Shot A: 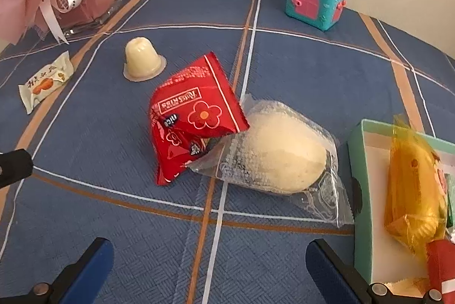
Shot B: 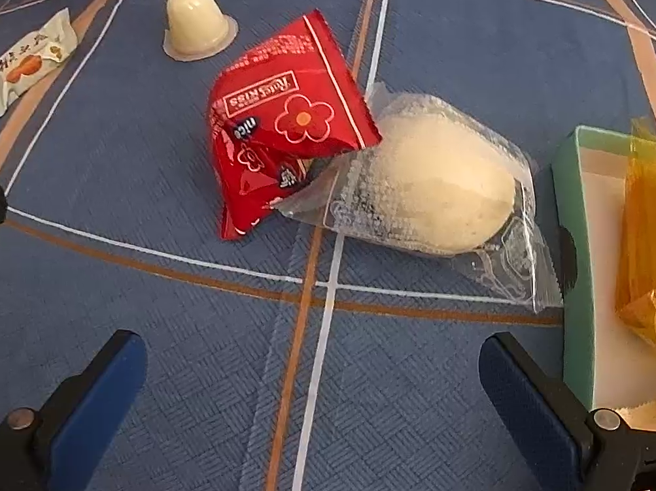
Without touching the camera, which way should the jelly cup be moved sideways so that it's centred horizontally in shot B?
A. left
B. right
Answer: B.
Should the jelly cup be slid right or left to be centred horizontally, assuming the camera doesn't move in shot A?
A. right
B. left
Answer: A.
